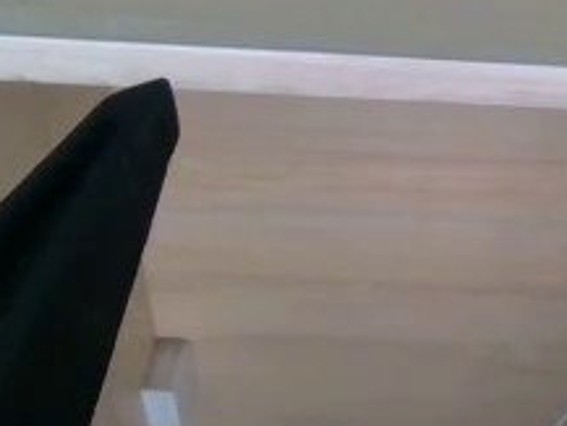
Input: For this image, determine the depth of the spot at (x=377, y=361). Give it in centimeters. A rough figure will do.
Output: 116 centimeters
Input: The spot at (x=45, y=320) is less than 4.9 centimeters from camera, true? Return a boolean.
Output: false
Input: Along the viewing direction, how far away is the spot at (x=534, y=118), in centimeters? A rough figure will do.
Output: 86 centimeters
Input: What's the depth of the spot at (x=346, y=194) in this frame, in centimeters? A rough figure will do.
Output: 96 centimeters
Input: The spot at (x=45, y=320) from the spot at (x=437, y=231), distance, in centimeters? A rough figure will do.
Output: 92 centimeters
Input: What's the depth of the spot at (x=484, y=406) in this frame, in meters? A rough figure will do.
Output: 1.20 meters
